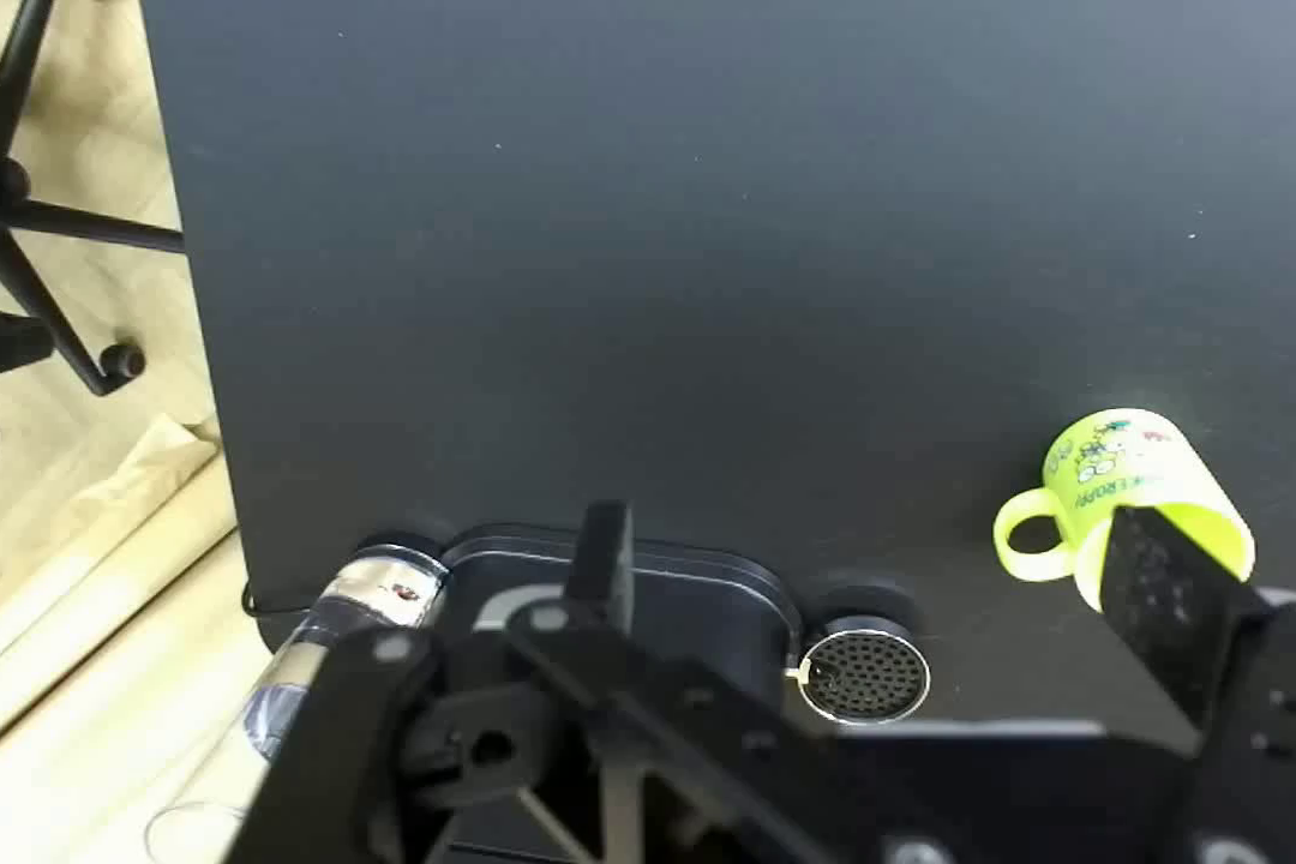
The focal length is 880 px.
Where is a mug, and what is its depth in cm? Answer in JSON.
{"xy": [1121, 463], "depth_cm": 48.0}
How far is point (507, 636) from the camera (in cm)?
11.3
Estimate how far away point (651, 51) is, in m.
0.452
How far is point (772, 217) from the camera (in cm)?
48.9
